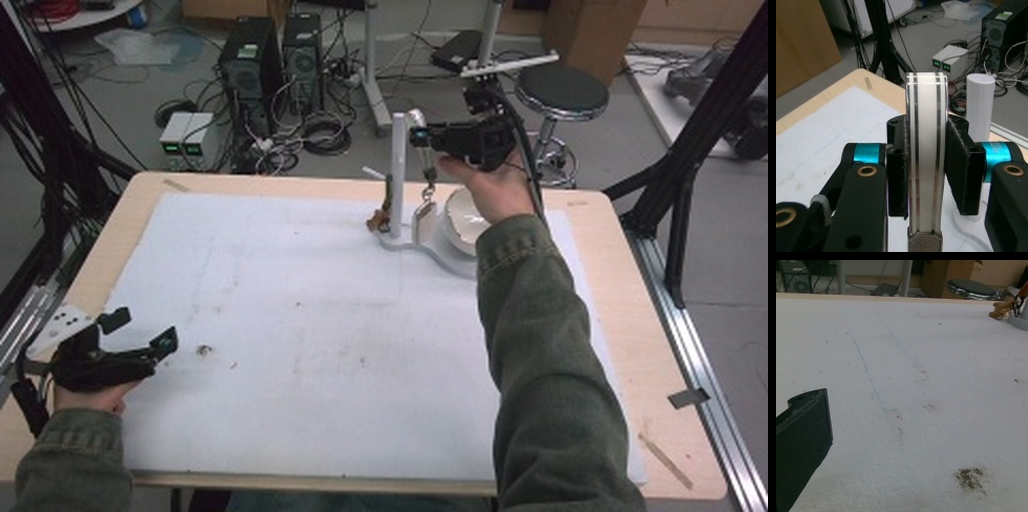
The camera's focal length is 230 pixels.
the spot at (799, 450) distance from lens: 6.9 cm.
3D dist the spot at (869, 427) to the spot at (799, 450): 11.4 cm.
lens-to-spot at (784, 333) distance: 27.3 cm.
